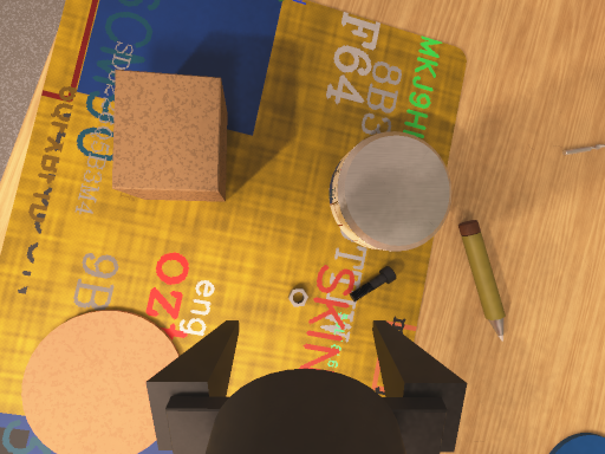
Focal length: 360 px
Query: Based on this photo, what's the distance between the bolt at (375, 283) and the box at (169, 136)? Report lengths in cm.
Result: Looks like 17.4 cm.
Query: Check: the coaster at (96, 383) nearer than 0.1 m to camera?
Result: No.
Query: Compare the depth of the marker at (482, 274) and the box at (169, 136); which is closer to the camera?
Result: The box is the nearer one.
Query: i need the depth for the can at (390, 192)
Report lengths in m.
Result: 0.247 m.
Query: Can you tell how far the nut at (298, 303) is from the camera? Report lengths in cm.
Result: Approximately 26.5 cm.
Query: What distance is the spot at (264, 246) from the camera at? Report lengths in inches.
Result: Depth: 10.6 in.
